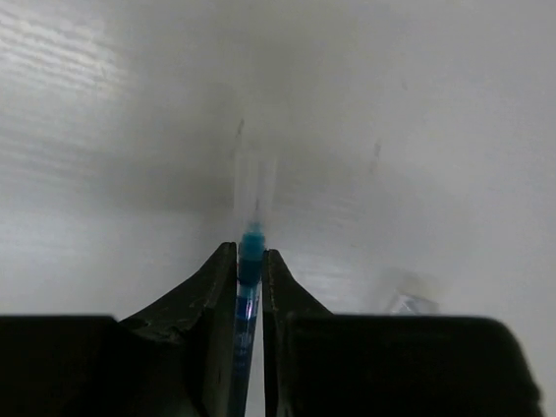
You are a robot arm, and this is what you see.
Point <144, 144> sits 14.5 cm from the camera.
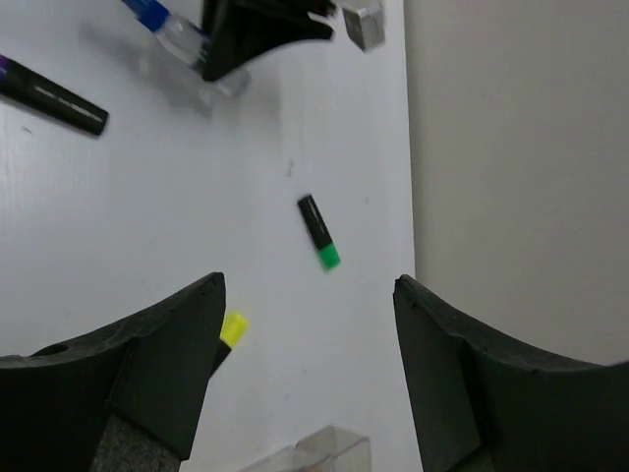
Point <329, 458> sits 43.2 cm from the camera.
